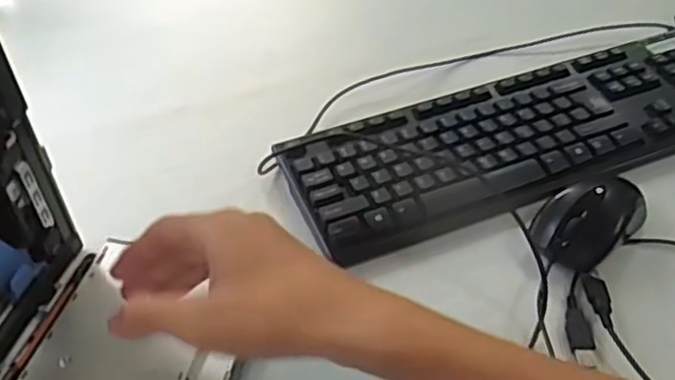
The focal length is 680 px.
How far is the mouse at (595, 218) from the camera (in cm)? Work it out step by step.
Edge pixels: (545, 257), (632, 183)
Actual size ≈ 8.8 cm
Apparent size = √((632 - 545)² + (257 - 183)²) = 114 px
Distance from the camera = focal length × actual size / apparent size = 680 × 8.8 / 114 = 52.5 cm
